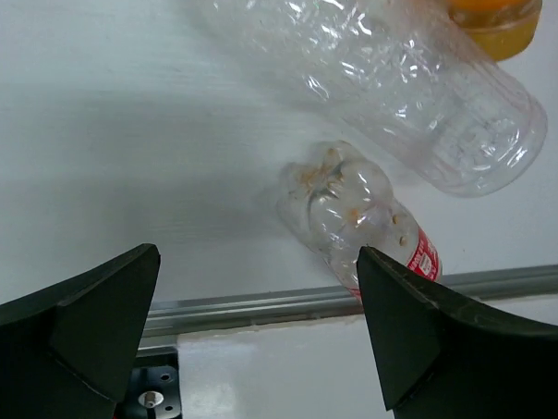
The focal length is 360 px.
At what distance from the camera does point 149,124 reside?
0.624 feet

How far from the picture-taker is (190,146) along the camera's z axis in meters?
0.201

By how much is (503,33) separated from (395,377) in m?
0.166

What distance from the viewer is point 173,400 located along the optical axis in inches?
11.63

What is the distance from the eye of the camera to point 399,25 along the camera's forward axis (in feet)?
0.640

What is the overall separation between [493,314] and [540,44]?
21.6 centimetres

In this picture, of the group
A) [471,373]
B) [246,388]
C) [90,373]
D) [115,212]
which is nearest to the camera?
[471,373]

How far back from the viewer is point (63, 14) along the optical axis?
0.519ft

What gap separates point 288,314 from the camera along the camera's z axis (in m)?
0.285

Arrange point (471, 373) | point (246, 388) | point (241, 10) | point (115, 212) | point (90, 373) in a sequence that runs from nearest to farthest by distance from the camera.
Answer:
point (471, 373) → point (90, 373) → point (241, 10) → point (115, 212) → point (246, 388)

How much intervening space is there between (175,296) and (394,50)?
0.207 meters

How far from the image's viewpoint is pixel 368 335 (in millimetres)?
310

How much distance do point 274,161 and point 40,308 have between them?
0.156 metres

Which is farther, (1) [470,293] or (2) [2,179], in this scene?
(1) [470,293]

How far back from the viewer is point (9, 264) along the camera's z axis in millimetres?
210

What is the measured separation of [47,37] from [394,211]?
7.41 inches

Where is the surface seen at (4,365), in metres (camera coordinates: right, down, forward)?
(-0.051, 0.029, 0.064)

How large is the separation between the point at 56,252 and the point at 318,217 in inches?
6.22

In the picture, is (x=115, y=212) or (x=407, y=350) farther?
(x=115, y=212)

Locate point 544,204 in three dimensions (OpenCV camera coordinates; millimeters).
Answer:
(210, -4, 290)

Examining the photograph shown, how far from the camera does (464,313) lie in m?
0.080

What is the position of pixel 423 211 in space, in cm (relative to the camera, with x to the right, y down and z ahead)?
(10.4, 0.1, 26.4)

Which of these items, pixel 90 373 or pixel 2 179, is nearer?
pixel 90 373
